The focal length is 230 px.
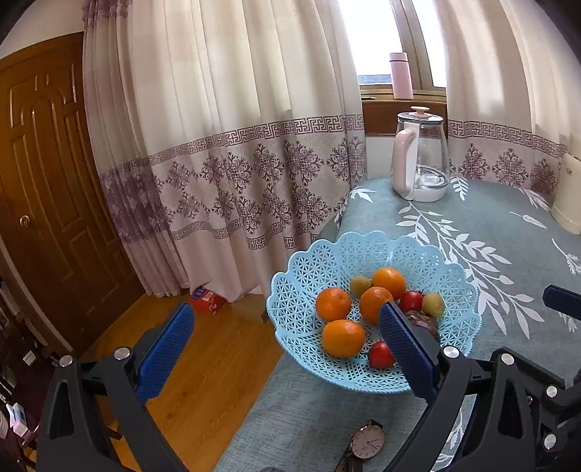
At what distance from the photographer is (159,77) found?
740mm

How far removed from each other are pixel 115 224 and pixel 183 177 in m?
0.591

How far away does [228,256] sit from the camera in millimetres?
1070

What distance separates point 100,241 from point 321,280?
1.561 meters

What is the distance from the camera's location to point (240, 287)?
3.812ft

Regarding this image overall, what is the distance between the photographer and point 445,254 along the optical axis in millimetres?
303

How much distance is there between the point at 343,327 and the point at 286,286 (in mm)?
78

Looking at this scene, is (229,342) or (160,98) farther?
(229,342)

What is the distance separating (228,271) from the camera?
3.689 feet

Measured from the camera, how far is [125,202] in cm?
103.5

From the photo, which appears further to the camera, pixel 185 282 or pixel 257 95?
pixel 185 282

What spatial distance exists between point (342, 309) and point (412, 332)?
15.1 centimetres

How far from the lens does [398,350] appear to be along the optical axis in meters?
0.086

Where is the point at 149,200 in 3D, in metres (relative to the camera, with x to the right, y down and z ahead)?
(-0.782, -0.204, 1.109)

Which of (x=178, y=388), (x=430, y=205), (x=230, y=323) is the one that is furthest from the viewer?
(x=230, y=323)

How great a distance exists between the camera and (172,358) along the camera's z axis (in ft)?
0.263

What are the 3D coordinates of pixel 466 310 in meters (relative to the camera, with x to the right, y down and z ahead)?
(0.176, 0.073, 0.173)

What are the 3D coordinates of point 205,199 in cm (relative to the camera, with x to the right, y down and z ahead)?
(-36.4, -16.0, 94.0)

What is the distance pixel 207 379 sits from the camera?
88.1 cm

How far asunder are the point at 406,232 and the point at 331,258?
0.539 feet

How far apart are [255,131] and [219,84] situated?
0.693 ft

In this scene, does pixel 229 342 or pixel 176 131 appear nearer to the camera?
pixel 176 131

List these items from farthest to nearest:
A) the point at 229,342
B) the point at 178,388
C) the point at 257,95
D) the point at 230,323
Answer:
the point at 230,323, the point at 229,342, the point at 178,388, the point at 257,95
